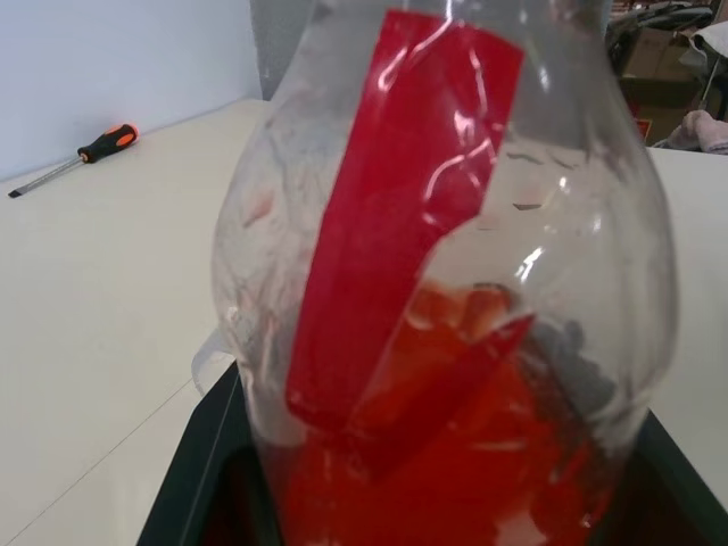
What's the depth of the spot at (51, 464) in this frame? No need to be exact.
8 inches.
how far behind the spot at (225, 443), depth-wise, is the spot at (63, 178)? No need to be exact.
18 inches.
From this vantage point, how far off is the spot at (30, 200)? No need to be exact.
18 inches.
